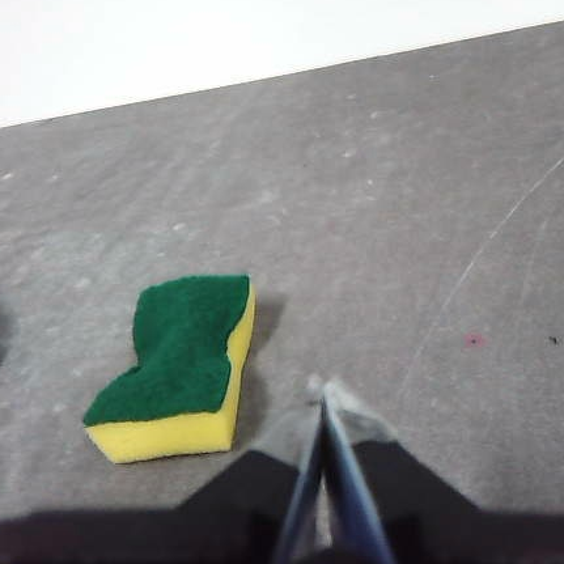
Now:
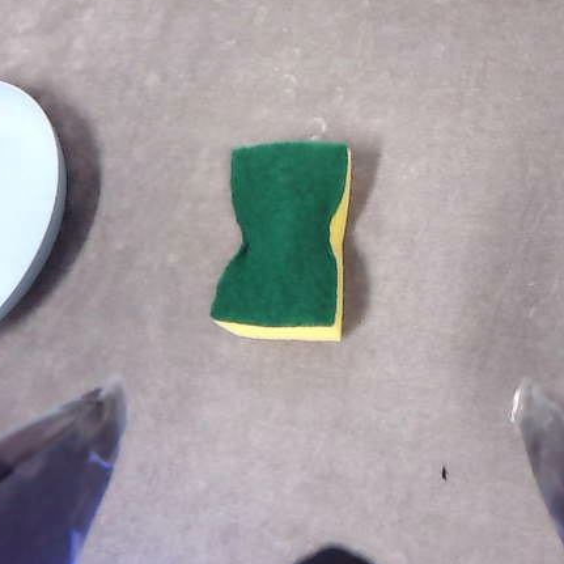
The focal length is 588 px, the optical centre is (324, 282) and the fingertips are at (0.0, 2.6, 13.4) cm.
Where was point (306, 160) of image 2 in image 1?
[210, 286]
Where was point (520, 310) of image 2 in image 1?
[421, 402]
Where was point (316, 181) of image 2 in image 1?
[217, 301]
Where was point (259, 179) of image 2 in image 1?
[162, 304]
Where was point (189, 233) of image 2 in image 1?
[82, 385]
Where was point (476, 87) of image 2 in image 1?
[369, 256]
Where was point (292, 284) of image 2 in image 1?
[180, 376]
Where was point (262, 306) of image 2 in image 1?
[143, 400]
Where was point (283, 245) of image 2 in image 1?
[177, 346]
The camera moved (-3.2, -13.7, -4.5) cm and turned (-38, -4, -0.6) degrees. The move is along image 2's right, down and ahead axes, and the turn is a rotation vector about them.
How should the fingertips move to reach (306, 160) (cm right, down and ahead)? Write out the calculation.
Match in image 1: (210, 286)
Lens distortion: small
Corrected for the turn = (210, 286) rotated by (38, 4, 0.6) degrees = (232, -169)
Parallax in y = -169 - 160 = -329 px
Pixels from centre = -169 - 282 = -451 px
Depth = (focal length * move down - pixels from centre * move ahead) / parallax = (588 * (-13.7) - (-451) * (-4.5)) / (-329) = (-8055.6 - 2029.5) / (-329) = -10085.1 / (-329) = 30.7 cm
Right of the camera = (x - centre x) * depth / focal length = (306 - 324) * 30.7 / 588 = -0.9 cm
Down from the camera = (y - centre y) * depth / focal length = (160 - 282) * 30.7 / 588 = -6.4 cm
Offset = (right, down, depth) - fingertips = (-0.9, -6.4, 30.7) - (0.0, 2.6, 13.4) = (-0.9, -9.0, 17.3) cm
Between the fingers? no
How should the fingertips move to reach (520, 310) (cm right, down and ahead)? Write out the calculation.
Match in image 1: (421, 402)
Lens distortion: small
Corrected for the turn = (421, 402) rotated by (38, 4, 0.6) degrees = (477, -11)
Parallax in y = -11 - 310 = -321 px
Pixels from centre = -11 - 282 = -293 px
Depth = (focal length * move down - pixels from centre * move ahead) / parallax = (588 * (-13.7) - (-293) * (-4.5)) / (-321) = (-8055.6 - 1318.5) / (-321) = -9374.1 / (-321) = 29.2 cm
Right of the camera = (x - centre x) * depth / focal length = (520 - 324) * 29.2 / 588 = 9.7 cm
Down from the camera = (y - centre y) * depth / focal length = (310 - 282) * 29.2 / 588 = 1.4 cm
Offset = (right, down, depth) - fingertips = (9.7, 1.4, 29.2) - (0.0, 2.6, 13.4) = (9.7, -1.2, 15.8) cm
Between the fingers? no
